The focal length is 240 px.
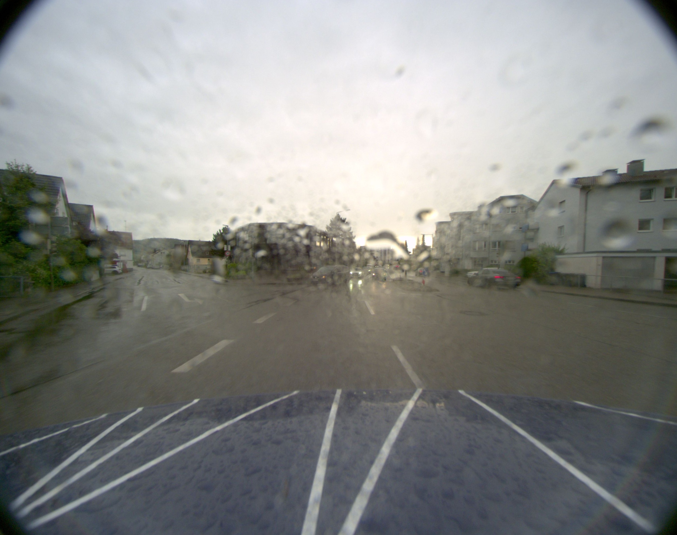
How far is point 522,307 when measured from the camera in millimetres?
9283

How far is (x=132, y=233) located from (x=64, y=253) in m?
74.8

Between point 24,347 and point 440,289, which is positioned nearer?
point 24,347

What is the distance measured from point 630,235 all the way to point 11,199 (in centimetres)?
4488

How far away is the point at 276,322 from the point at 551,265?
78.3 feet

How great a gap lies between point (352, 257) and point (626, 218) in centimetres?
4860

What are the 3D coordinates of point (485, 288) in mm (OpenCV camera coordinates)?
(10671, 1310, 17437)

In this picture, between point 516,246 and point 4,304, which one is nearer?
point 4,304

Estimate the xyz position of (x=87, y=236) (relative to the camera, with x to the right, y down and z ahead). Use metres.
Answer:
(-29.63, -3.94, 27.92)

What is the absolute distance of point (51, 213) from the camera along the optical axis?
50.2 ft

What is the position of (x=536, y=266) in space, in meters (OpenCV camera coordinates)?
(17.46, -0.31, 21.10)

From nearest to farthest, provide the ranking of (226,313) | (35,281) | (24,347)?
(24,347), (226,313), (35,281)

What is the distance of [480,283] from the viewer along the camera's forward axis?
60.5ft

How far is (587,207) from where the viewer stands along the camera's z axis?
2186cm

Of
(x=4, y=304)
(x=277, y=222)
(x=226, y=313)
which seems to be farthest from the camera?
(x=277, y=222)

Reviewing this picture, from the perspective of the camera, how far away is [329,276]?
1947 cm

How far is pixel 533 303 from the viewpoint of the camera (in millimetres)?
10205

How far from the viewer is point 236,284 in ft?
70.6

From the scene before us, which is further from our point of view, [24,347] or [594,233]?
[594,233]

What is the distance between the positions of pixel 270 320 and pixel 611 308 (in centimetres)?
1248

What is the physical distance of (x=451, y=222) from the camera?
51451 mm

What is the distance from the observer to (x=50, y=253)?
13.6 meters

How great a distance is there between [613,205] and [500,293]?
1788cm
